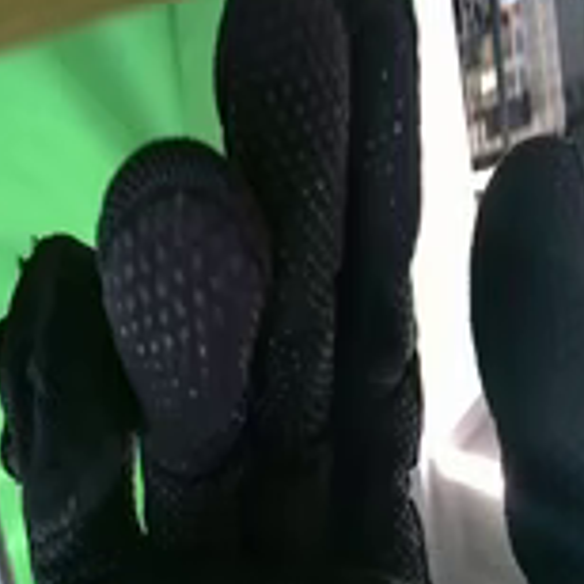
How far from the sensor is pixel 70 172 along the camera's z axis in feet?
3.619

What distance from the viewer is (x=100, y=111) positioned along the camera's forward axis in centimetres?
114.3

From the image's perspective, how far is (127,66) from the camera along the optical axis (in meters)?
1.175

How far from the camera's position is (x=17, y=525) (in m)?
1.012

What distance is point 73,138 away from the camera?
110.8 cm

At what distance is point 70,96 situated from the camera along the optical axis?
43.29 inches
